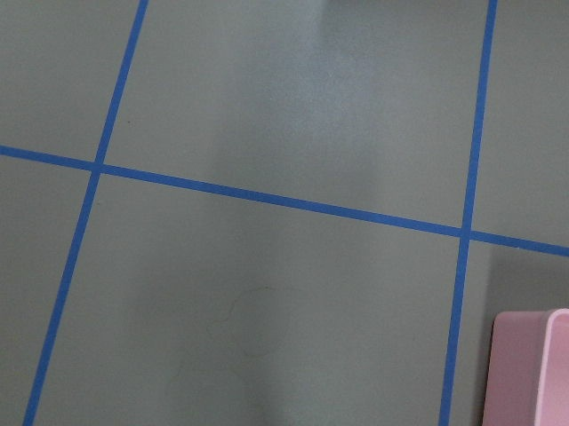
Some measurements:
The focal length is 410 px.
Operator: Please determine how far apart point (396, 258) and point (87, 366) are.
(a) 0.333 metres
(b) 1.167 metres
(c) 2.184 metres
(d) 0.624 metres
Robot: (a) 0.333 metres
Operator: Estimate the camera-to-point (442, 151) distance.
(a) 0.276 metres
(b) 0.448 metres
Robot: (b) 0.448 metres
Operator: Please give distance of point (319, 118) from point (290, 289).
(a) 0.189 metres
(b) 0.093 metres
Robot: (a) 0.189 metres
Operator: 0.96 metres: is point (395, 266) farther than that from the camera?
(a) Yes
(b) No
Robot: (b) No
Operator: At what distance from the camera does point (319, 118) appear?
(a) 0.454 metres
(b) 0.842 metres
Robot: (a) 0.454 metres
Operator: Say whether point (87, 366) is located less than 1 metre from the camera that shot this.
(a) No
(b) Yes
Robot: (b) Yes
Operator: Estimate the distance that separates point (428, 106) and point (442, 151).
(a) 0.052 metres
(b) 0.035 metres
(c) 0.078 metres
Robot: (a) 0.052 metres
